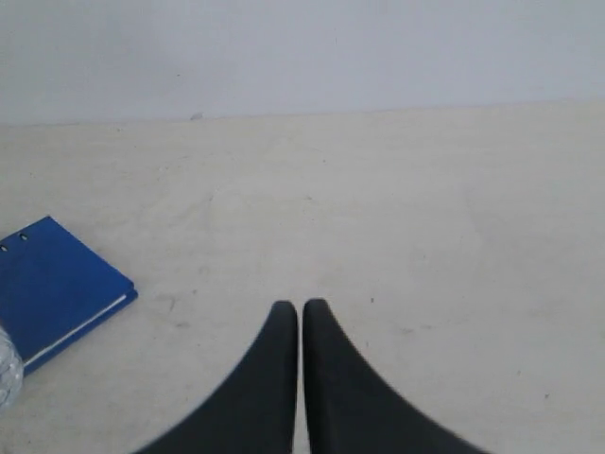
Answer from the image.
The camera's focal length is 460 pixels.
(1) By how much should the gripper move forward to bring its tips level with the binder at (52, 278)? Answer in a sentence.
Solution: The forward distance from the fingertips along the gripper's pointing direction to the binder at (52, 278) is 25.7 cm.
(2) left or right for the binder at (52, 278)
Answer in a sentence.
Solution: To reach the binder at (52, 278), the hand has to go left.
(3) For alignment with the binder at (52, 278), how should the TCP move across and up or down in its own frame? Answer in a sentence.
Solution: It's 21.1 cm left and 12.3 cm down in the gripper's frame.
